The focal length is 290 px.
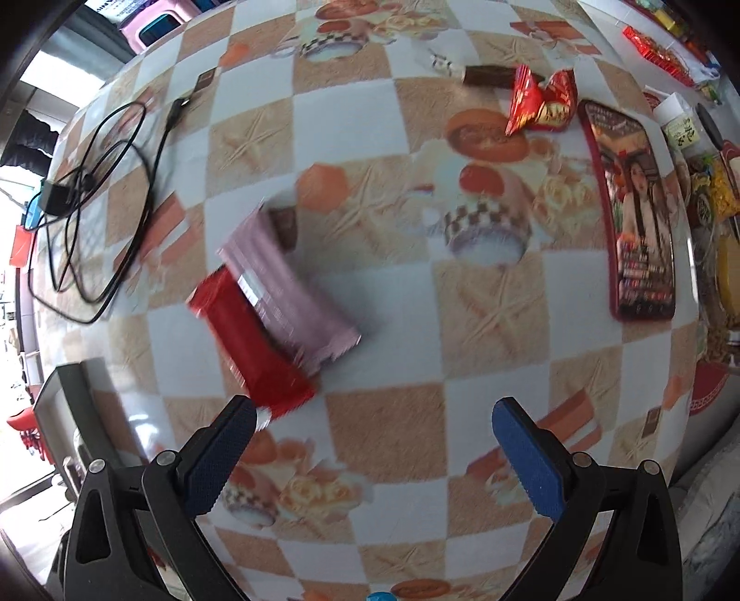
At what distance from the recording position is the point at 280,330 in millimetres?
130

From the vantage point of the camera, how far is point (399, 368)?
140mm

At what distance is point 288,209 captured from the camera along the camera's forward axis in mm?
138

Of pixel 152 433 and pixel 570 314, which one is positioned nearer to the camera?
pixel 570 314

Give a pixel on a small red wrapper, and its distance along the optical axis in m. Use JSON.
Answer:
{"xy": [541, 102], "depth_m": 0.102}

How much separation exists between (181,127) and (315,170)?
0.413 ft

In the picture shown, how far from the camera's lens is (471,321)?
0.443 ft

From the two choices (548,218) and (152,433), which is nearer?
(548,218)

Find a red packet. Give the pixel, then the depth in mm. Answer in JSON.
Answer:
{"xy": [252, 341], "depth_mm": 130}

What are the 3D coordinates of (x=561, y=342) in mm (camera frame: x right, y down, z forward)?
(103, 15, 131)

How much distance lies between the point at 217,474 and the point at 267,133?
17.0cm

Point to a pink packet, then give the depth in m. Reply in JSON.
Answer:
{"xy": [291, 291], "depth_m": 0.127}

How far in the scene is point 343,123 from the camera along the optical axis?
0.13 m

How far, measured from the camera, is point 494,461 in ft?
0.46

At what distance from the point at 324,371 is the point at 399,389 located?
3.9 centimetres

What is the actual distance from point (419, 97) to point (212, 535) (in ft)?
1.18

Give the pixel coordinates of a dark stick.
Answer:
(485,74)

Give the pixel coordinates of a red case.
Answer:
(633, 207)

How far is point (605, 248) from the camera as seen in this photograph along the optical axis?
0.12 meters

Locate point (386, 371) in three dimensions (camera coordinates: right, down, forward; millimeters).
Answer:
(7, 28, 140)

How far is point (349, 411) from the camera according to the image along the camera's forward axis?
0.14 metres

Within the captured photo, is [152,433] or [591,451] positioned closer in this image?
[591,451]
